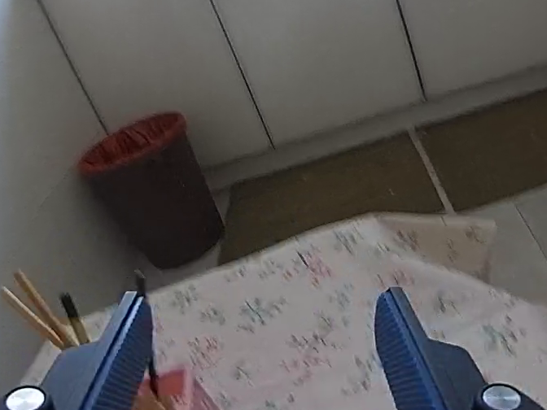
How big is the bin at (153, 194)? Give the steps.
Physical size ≈ 36.6 cm
Edges: (123, 126), (182, 266)
Size in pixels = √((182 - 123)² + (266 - 126)²) = 152 px
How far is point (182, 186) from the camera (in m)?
1.066
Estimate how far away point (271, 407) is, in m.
0.407
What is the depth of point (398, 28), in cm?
109.7
